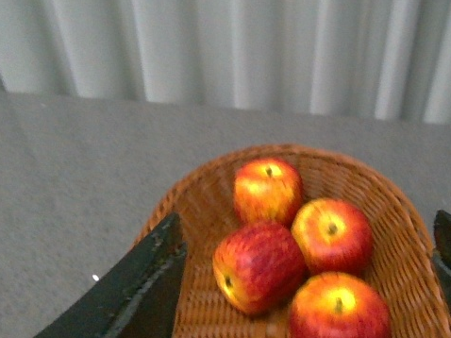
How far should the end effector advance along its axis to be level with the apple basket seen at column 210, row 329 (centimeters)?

10.4 centimeters from the fingertips.

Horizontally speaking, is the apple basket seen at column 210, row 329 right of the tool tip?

No.

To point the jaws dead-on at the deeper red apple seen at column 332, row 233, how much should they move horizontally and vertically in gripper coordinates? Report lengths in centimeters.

The gripper should go 4.6 centimeters right and 15.0 centimeters down.

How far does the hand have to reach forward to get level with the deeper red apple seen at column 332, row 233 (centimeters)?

That'd be 14.8 centimeters.

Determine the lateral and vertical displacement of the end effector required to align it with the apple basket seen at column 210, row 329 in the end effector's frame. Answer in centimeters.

To center the apple basket seen at column 210, row 329 on the tool axis, the gripper moves 5.2 centimeters left and 21.1 centimeters down.

